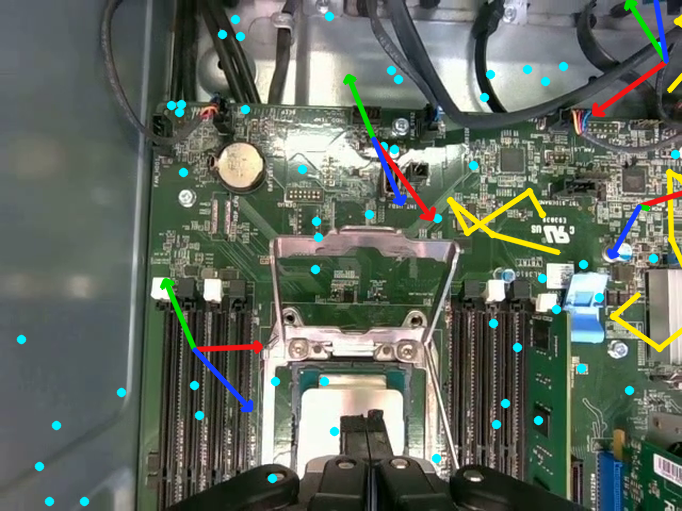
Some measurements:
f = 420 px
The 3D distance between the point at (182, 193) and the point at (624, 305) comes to 20.4 cm.
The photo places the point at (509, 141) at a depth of 19.4 cm.
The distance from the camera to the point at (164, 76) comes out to 19.7 cm.
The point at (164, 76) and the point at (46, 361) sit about 13.8 cm from each other.
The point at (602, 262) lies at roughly 19.2 cm from the camera.
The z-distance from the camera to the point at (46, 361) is 12.2 cm.
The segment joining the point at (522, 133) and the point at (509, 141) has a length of 0.7 cm.
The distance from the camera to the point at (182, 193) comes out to 18.5 cm.
